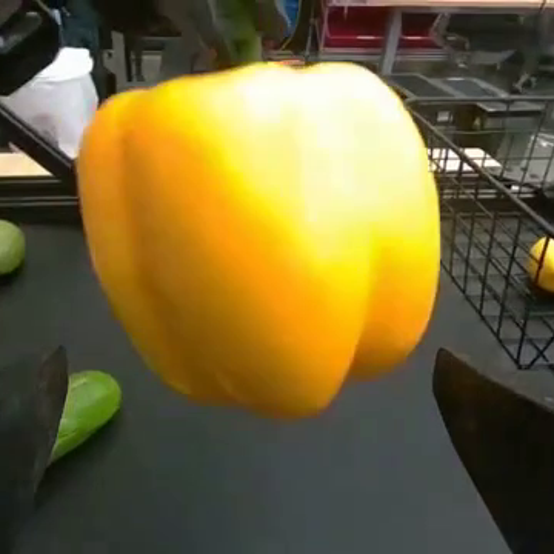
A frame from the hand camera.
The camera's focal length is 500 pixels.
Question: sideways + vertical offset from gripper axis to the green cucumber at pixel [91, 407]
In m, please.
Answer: Left 0.083 m, down 0.124 m.

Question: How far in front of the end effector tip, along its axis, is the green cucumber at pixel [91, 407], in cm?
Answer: Roughly 16.2 cm.

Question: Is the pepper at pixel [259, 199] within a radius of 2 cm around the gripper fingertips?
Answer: No.

